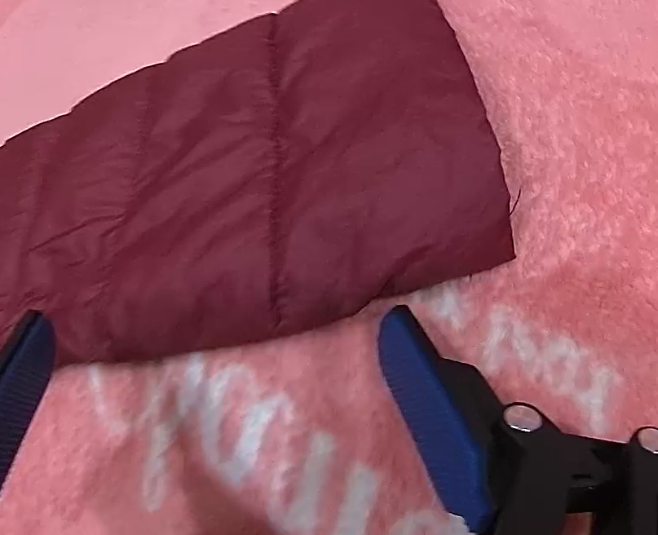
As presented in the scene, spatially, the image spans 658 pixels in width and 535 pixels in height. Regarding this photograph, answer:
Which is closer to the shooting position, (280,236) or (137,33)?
(280,236)

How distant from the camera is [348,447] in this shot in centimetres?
11.6

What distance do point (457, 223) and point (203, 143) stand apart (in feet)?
0.320

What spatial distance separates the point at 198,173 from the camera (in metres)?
0.162

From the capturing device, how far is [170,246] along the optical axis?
15.3cm

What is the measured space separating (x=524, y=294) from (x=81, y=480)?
0.449ft

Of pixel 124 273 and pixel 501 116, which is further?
pixel 124 273

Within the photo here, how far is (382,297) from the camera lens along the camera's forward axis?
123mm

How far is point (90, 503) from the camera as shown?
0.132 meters

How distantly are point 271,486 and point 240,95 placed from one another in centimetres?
12.6

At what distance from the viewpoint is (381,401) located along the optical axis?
0.119 metres

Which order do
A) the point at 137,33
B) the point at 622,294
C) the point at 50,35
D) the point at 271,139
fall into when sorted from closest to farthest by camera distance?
1. the point at 622,294
2. the point at 271,139
3. the point at 137,33
4. the point at 50,35

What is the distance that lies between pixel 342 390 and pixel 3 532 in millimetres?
133

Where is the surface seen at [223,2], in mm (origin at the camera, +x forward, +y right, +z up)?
(223, -49, 131)

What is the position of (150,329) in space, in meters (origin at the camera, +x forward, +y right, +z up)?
(0.139, -0.050, -0.019)

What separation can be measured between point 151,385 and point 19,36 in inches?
14.21

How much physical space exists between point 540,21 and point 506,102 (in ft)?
0.115

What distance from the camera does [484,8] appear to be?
150 mm

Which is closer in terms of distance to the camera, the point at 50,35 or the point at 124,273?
the point at 124,273

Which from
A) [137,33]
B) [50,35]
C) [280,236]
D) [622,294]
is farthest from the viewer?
[50,35]

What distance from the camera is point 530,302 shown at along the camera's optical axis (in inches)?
4.40

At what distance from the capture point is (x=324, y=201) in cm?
12.6

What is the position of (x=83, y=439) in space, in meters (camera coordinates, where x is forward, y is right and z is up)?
(0.143, -0.075, -0.059)
